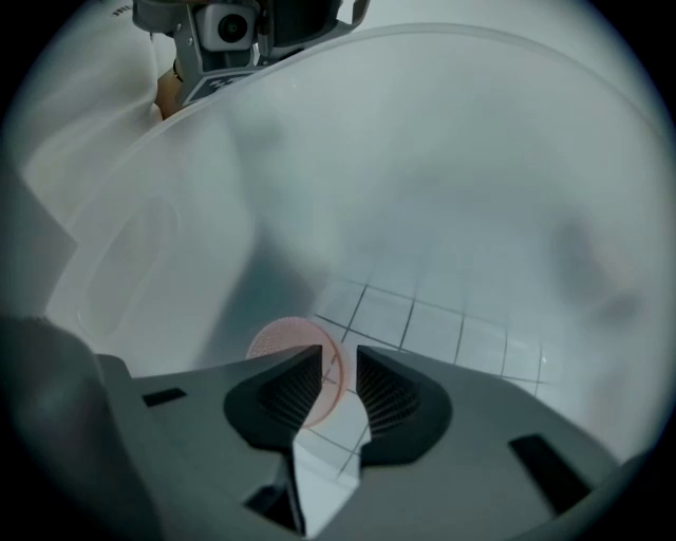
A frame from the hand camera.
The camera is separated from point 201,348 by 209 millimeters.
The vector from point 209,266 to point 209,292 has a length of 42 millimeters.
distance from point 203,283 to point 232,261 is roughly 60 millimeters
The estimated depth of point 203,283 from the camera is 206 millimeters.
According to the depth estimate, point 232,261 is 237 millimeters from the camera.
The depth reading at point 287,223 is 279 millimeters.
